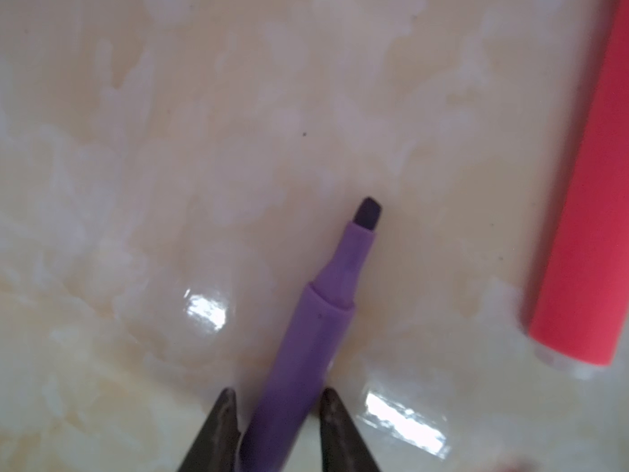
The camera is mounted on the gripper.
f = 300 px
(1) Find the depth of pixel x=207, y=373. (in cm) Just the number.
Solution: 9.5
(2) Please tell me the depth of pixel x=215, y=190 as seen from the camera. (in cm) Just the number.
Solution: 8.4
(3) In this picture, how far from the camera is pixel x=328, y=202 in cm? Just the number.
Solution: 8.6
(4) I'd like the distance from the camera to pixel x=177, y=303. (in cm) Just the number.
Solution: 9.0
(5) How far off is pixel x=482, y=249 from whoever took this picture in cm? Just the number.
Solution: 8.9
